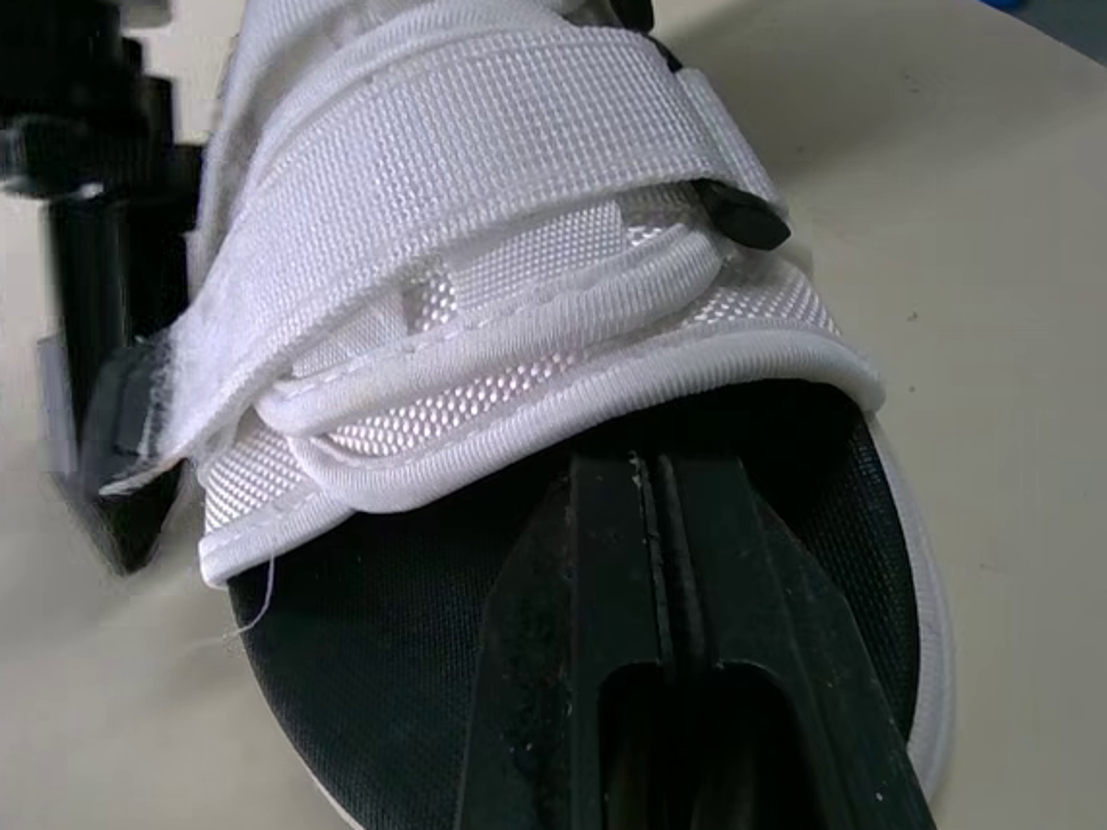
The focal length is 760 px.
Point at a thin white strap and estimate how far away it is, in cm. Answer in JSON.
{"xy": [489, 134], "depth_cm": 9.1}
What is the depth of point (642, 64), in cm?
10.0
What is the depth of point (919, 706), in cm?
9.0
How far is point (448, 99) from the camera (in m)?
0.10
